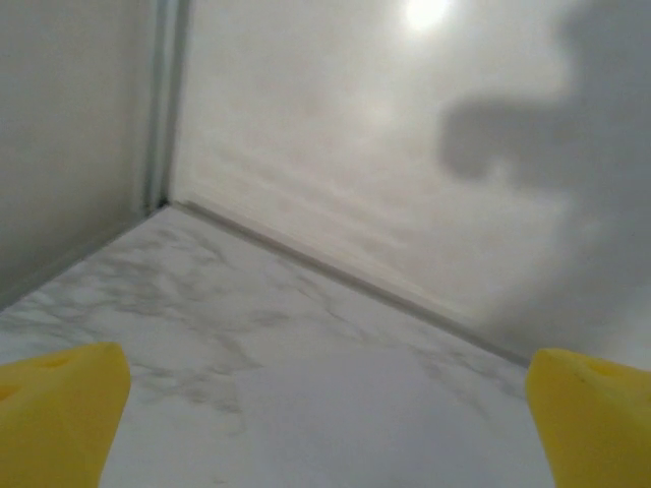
What depth does the camera see the spot at column 586, row 250 at? Report lengths in inches. Just the number.
16.9
Need the closer of the spot at column 236, row 120 and the spot at column 16, row 461 to the camera.
spot at column 16, row 461
Which one is deeper in the image, the spot at column 523, row 23 or the spot at column 238, row 285?
spot at column 238, row 285
Looking at this photo, is the spot at column 397, row 113 farther from the camera than the spot at column 70, row 311? (Y/N)
Y
